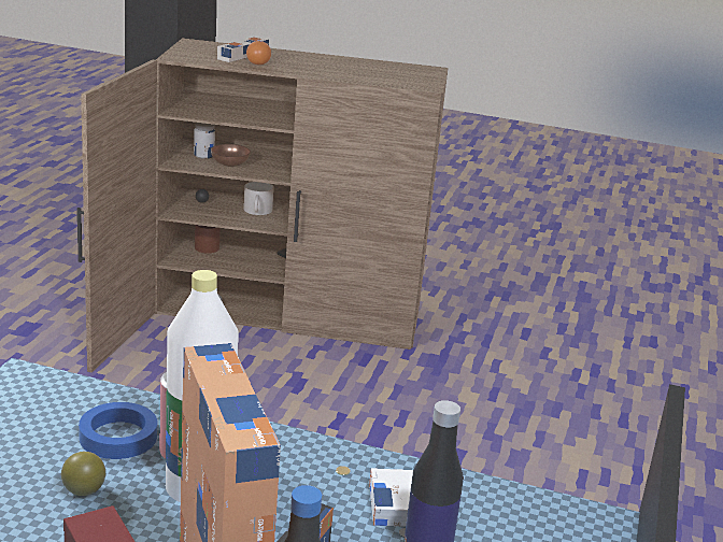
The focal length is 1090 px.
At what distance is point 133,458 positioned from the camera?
1500 millimetres

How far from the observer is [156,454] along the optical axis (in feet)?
4.965

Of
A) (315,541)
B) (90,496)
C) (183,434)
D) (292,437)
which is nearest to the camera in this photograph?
(315,541)

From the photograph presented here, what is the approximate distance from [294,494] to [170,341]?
0.337 m

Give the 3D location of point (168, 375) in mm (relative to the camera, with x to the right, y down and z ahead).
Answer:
(-242, 131, 1366)

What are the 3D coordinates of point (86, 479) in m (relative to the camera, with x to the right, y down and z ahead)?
(-0.349, 0.265, 1.386)

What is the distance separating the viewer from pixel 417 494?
1.280m

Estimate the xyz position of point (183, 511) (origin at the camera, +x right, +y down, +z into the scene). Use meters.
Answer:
(-0.202, 0.273, 1.239)

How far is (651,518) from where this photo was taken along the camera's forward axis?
124.2cm

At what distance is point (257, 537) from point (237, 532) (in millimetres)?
22

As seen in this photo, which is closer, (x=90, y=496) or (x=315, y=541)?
(x=315, y=541)

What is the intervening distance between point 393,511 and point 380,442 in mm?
1443

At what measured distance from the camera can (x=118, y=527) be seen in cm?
123.6

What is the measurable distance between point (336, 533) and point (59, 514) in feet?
1.150

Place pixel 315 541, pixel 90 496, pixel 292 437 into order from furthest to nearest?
1. pixel 292 437
2. pixel 90 496
3. pixel 315 541

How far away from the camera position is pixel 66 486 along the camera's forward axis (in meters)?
1.396

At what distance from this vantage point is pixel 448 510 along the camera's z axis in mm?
1280

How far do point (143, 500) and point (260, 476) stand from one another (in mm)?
448

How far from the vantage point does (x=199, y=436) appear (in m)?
1.116

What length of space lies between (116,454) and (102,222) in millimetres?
1512

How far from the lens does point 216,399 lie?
1.079 meters

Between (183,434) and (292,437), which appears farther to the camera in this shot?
(292,437)
